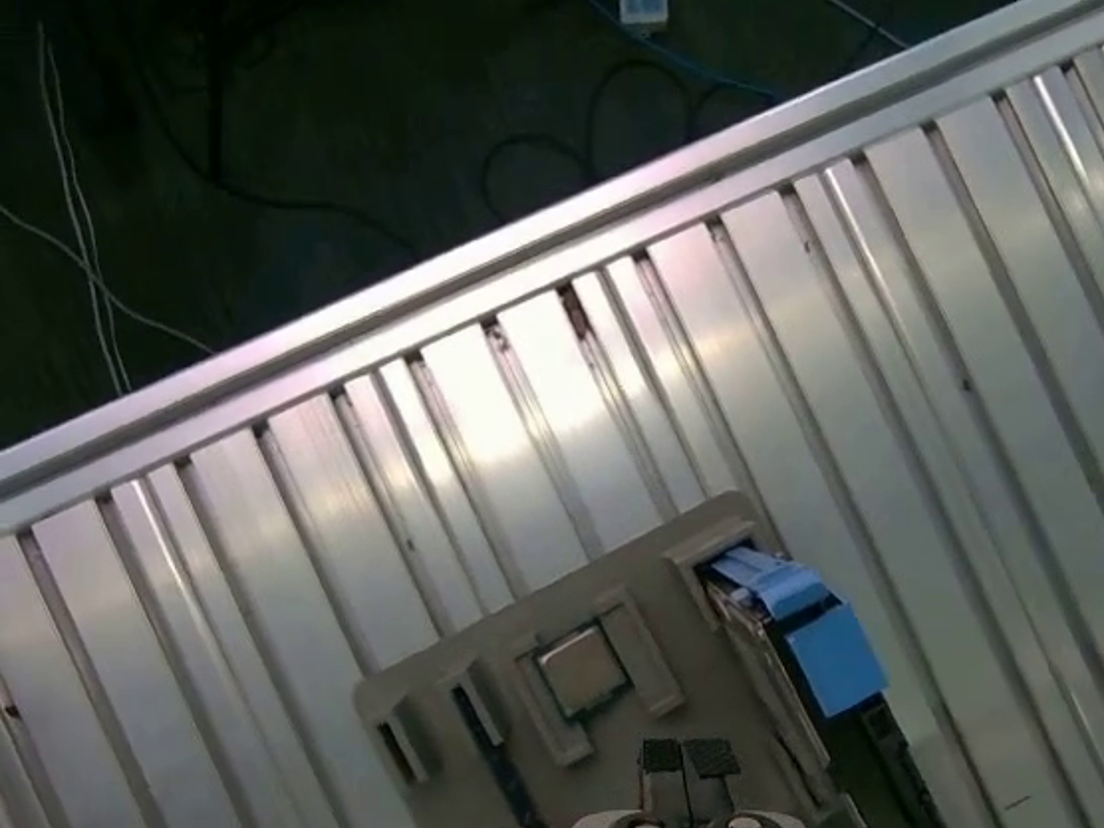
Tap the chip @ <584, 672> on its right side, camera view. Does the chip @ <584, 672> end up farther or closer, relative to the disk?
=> Farther.
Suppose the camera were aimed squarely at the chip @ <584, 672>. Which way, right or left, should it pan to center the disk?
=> Right.
